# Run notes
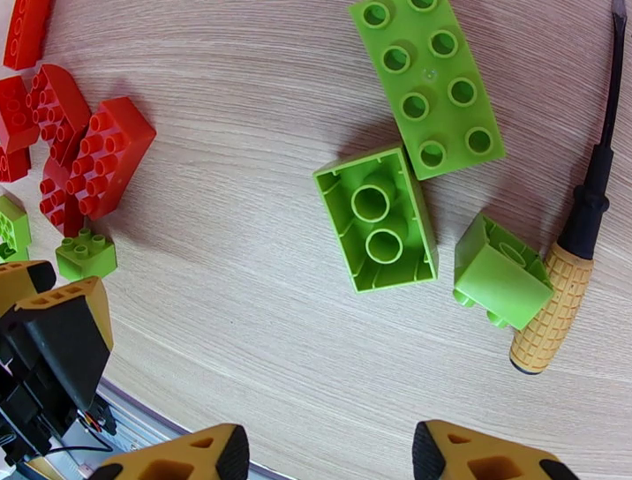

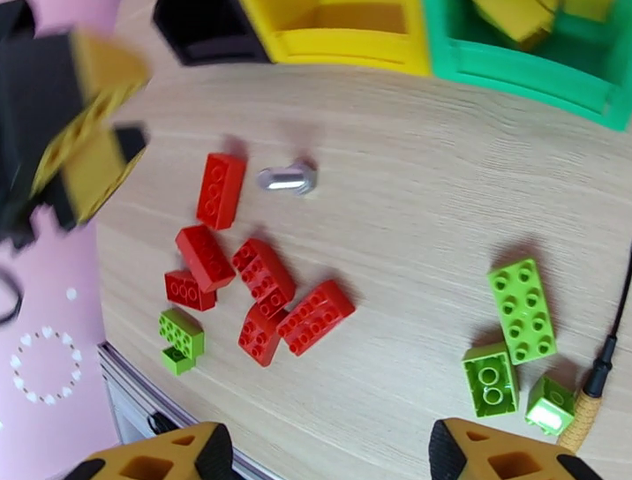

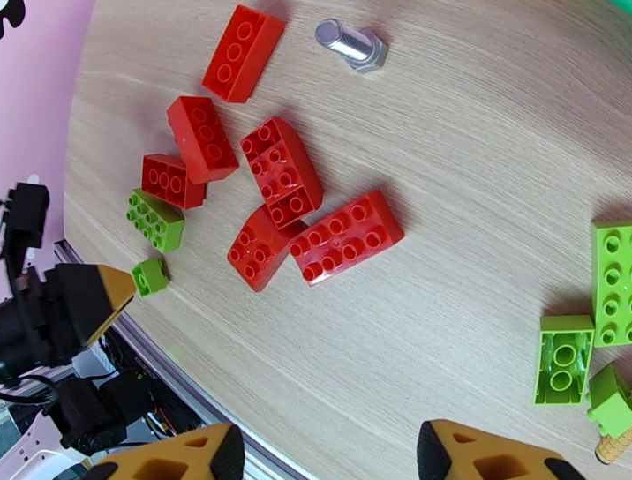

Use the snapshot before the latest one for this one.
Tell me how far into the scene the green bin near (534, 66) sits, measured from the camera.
It's about 151 mm away.
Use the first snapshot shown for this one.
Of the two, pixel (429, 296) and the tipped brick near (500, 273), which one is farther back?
Pixel (429, 296) is the farther one.
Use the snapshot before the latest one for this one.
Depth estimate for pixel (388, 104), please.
I'd estimate 245 mm.
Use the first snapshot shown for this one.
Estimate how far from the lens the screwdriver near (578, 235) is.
Its depth is about 107 mm.
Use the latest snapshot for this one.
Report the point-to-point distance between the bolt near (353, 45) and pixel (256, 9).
Around 110 mm.
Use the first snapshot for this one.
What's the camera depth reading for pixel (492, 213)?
That's 131 mm.
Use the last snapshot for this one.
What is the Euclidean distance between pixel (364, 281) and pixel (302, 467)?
The distance is about 212 mm.
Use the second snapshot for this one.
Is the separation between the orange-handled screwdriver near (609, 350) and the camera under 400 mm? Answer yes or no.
yes
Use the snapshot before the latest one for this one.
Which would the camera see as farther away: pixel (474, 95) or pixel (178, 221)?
That's pixel (178, 221).
